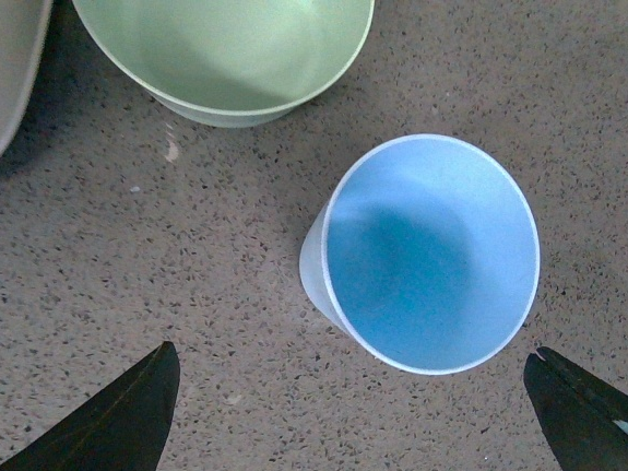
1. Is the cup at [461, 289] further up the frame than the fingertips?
Yes.
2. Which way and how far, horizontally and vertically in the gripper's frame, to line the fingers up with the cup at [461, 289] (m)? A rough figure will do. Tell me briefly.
Go 0.05 metres to the right and 0.02 metres down.
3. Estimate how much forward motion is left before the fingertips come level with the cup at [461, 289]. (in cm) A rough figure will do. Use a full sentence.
Along the tool axis, the cup at [461, 289] sits beyond the tool tip by 7 centimetres.
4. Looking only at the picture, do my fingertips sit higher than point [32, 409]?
Yes.
